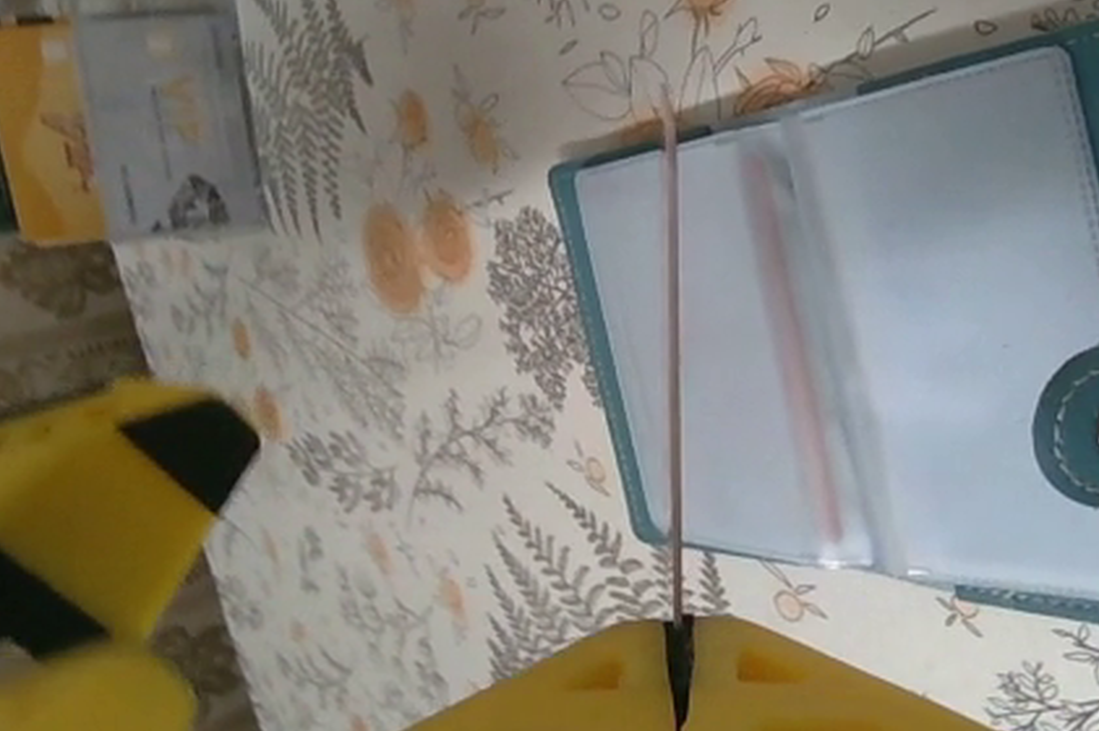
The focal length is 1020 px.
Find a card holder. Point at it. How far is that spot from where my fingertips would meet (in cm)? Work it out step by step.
Where the fingertips would meet: at (678, 669), depth ≈ 9.3 cm
Card holder: at (938, 262), depth ≈ 18.5 cm
Ahead = object depth - fingertip depth = 18.5 - 9.3 = 9.2 cm
Right of the fingertips ≈ 4.8 cm
Down from the fingertips ≈ -3.9 cm
Total distance = √(ahead² + right² + down²) = √(9.2² + 4.8² + (-3.9)²) = 11.1 cm
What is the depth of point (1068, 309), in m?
0.17
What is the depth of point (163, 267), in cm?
55.5
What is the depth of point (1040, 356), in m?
0.17
